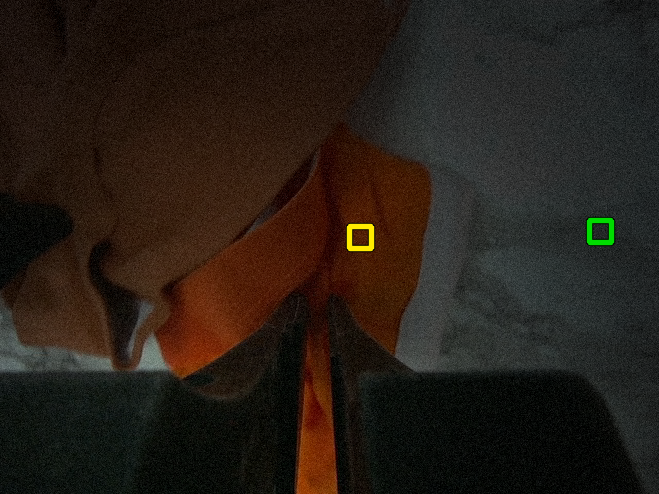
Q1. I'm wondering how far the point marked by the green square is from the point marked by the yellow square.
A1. 8.3 centimeters

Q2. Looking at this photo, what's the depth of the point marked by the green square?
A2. 13.8 centimeters

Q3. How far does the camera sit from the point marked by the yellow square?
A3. 14.6 centimeters

